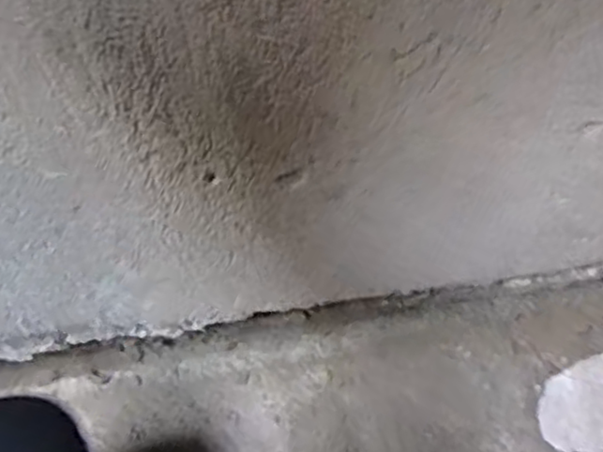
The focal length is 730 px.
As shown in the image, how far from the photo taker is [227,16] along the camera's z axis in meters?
0.38

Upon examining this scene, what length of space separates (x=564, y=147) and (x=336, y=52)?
0.22 m

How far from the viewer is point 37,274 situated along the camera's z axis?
1.988 ft

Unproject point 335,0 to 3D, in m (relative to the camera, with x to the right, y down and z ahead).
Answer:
(0.018, -0.117, 0.383)

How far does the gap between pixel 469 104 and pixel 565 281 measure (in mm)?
426

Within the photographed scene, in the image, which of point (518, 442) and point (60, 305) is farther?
point (518, 442)

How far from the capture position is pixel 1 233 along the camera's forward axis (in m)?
0.54

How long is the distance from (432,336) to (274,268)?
28.0 centimetres

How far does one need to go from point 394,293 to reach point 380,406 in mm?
155

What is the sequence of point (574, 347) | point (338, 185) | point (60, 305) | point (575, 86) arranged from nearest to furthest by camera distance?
point (575, 86)
point (338, 185)
point (60, 305)
point (574, 347)

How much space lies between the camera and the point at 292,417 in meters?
0.86

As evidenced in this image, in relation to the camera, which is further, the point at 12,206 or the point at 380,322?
the point at 380,322

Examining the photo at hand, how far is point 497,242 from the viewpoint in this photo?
2.260 ft

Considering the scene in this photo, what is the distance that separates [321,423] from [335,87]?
52.1 centimetres

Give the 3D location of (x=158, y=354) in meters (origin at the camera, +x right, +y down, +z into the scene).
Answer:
(-0.174, 0.156, 0.889)

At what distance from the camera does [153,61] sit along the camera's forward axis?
0.40 m

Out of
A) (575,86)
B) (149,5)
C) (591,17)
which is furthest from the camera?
(575,86)

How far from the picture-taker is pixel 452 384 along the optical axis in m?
0.82

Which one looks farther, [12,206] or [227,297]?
[227,297]

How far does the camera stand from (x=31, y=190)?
1.634ft

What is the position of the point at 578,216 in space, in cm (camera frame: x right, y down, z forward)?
(25.1, -0.9, 65.9)

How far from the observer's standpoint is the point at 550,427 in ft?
2.60

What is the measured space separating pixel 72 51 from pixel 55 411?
0.35 metres
